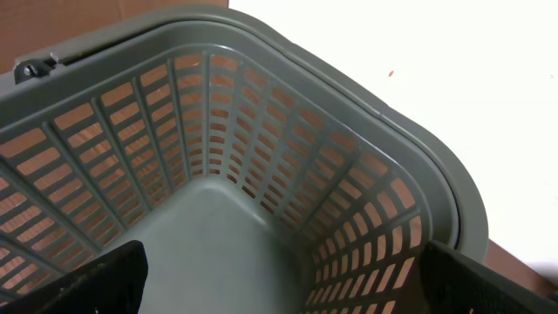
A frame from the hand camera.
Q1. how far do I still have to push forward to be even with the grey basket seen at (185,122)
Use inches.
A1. Approx. 8.4 inches

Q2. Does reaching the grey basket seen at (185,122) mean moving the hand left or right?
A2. Left

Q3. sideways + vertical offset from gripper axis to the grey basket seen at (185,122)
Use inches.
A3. 4.0 inches left / 1.0 inches down

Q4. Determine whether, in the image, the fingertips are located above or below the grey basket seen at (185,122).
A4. Below

